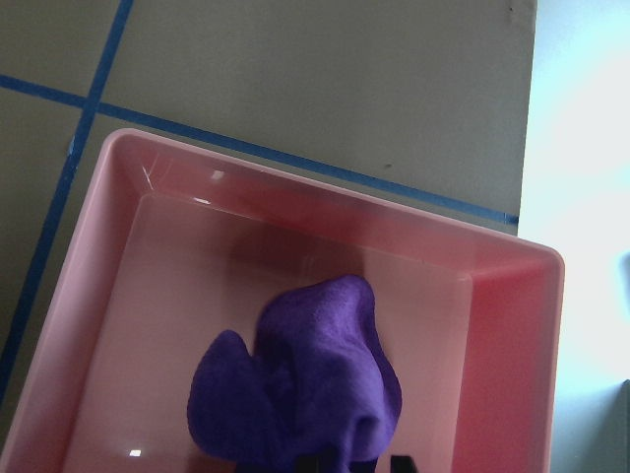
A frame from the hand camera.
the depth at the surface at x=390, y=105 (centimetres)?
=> 44.3 cm
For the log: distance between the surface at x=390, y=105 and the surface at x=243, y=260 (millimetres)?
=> 208 mm
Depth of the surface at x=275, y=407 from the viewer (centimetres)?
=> 25.7 cm
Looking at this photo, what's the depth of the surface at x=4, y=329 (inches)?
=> 13.0 in
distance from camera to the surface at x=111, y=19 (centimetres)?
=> 39.1 cm
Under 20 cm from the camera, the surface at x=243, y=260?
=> No
